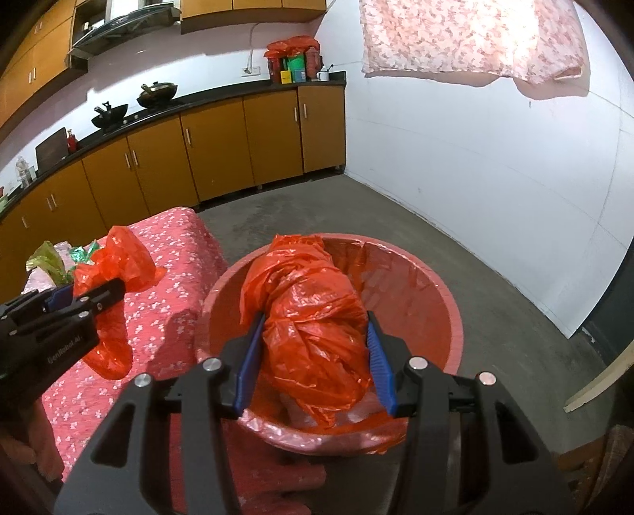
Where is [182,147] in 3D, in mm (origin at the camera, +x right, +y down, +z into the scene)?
(-850, -704, 1253)

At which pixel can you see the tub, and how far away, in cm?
(444, 301), 23.4 cm

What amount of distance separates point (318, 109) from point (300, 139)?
0.849 feet

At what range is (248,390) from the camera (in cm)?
7.3

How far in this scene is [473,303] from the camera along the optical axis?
2.662 feet

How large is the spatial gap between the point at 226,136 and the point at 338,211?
88.3 cm

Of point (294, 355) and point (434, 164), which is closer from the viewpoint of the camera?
point (294, 355)

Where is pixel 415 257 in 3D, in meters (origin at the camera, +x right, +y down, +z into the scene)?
(0.128, -0.001, 0.294)

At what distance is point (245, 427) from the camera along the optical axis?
142 millimetres

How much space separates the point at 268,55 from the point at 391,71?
1.09 m

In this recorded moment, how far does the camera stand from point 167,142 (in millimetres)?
1186

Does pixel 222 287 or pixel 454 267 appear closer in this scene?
pixel 222 287

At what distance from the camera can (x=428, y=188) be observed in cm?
119.2

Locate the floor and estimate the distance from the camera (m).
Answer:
(495, 285), 0.864 m

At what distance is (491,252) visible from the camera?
3.038 feet

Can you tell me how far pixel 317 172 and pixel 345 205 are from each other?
56.7cm

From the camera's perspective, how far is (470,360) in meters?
0.63

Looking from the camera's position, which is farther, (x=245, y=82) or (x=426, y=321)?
(x=245, y=82)

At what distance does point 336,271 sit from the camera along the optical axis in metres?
0.11
